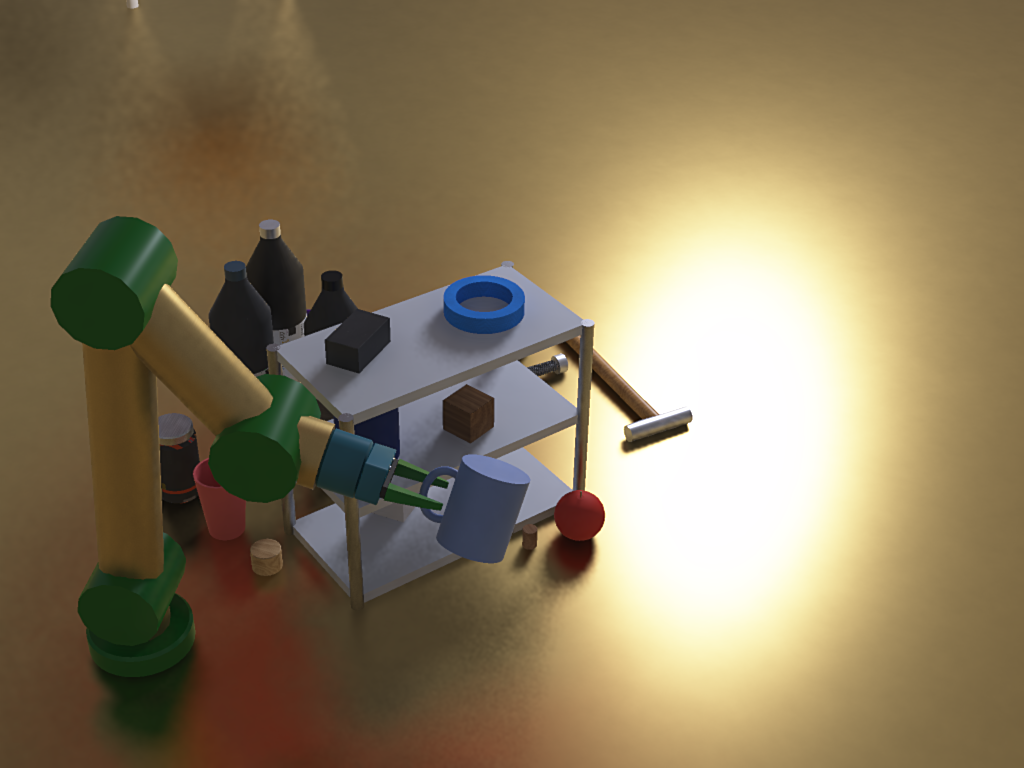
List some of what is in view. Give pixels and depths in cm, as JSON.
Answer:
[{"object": "block", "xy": [468, 413], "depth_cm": 197.3}, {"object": "bolt", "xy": [551, 366], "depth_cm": 240.2}]

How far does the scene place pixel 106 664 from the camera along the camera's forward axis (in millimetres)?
1860

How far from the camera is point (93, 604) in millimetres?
1812

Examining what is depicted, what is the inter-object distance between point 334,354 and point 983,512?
38.28 inches

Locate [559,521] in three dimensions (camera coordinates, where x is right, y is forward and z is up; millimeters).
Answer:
(66, 2064, -190)

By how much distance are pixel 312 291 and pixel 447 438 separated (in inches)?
27.60

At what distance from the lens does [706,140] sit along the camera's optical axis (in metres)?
3.123

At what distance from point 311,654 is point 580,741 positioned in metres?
0.366

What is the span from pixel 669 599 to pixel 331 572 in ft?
1.499

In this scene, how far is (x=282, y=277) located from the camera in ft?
7.183

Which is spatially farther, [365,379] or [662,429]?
[662,429]

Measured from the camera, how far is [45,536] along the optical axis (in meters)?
2.080

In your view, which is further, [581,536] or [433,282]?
[433,282]

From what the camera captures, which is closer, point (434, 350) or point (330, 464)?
point (330, 464)

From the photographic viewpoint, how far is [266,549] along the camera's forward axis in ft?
6.619

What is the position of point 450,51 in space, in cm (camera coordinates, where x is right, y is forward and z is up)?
(-14.4, 348.3, 77.7)

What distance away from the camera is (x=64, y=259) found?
2690 millimetres

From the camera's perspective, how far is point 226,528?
2.064m
